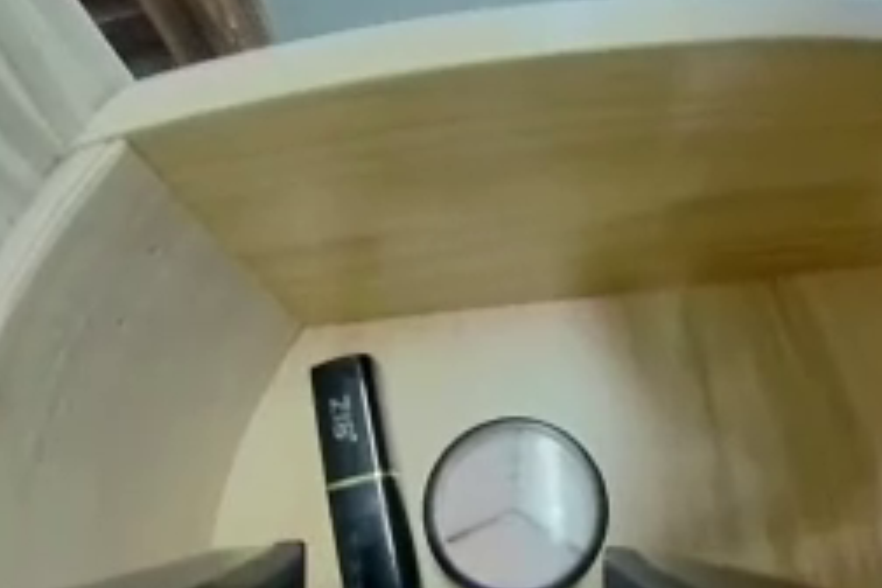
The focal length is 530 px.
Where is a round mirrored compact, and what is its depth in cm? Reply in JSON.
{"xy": [512, 505], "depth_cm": 14.0}
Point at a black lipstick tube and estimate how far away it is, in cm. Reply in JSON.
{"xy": [351, 484], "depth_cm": 14.6}
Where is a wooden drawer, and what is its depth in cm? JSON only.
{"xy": [726, 169], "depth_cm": 11.7}
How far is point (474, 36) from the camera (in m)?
0.093
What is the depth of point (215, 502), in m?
0.159
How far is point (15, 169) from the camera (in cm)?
8.7
